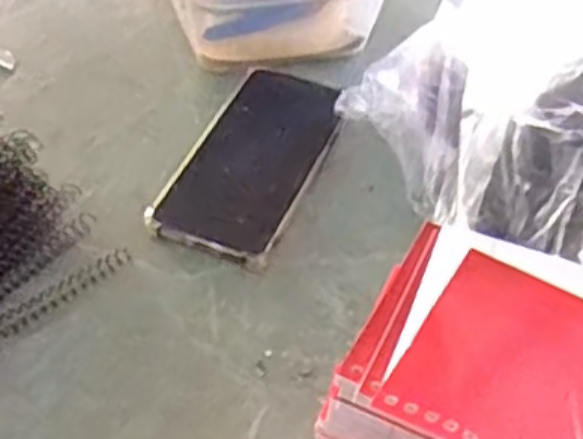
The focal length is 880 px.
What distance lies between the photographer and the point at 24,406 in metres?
0.451

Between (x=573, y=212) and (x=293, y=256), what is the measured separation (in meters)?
0.163

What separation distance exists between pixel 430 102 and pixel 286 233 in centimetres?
13.6

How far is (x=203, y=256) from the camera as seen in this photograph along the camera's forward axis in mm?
526

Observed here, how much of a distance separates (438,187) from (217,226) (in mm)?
141

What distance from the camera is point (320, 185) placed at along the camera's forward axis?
57.3 centimetres

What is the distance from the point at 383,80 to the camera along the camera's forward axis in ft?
1.990

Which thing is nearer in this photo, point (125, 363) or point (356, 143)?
point (125, 363)

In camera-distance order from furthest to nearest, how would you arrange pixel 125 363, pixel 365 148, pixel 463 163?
pixel 365 148, pixel 463 163, pixel 125 363

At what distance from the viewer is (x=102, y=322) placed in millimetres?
493

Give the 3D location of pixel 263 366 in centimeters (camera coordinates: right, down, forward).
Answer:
(-1.5, 8.1, 48.1)

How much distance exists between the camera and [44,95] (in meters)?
0.631

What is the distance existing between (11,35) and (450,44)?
338 millimetres

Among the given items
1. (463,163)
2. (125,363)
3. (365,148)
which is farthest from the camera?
(365,148)

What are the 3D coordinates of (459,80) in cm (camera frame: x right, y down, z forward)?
(11.0, -9.2, 58.7)

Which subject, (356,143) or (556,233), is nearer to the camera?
(556,233)

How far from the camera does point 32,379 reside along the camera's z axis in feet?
1.518

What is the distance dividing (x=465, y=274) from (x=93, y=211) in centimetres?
30.3

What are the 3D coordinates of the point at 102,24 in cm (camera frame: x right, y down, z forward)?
(-15.1, -15.5, 70.3)

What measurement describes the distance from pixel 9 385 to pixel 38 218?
0.108 metres

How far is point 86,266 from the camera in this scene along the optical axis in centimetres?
51.6

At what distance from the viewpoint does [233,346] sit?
1.603ft
